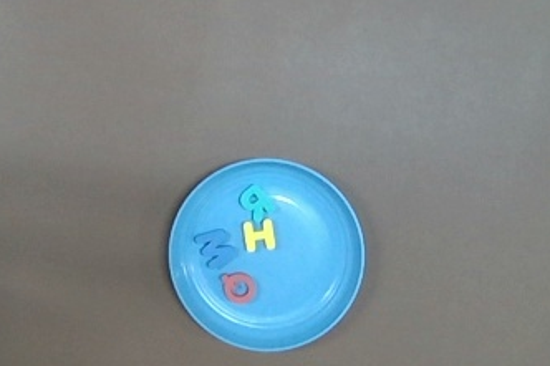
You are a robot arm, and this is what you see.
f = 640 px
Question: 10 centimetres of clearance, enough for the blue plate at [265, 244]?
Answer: nope

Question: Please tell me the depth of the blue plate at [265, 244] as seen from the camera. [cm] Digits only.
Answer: 66.5

